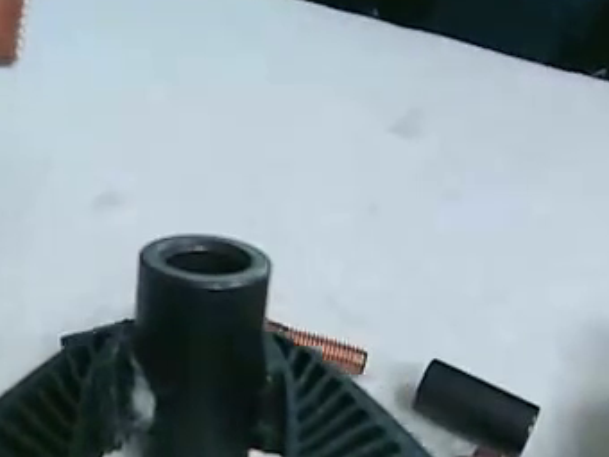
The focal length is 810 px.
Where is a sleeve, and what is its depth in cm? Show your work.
Position in the image: (201, 296)
Endpoints: (138, 367), (265, 372)
Apparent size = sqrt((265 - 138)^2 + (372 - 367)^2) = 127 px
Real size ≈ 2.0 cm
Distance from the camera = focal length * real size / apparent size = 810 * 2.0 / 127 = 12.8 cm
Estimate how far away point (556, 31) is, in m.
0.579
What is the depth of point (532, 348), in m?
0.281
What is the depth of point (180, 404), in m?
0.122
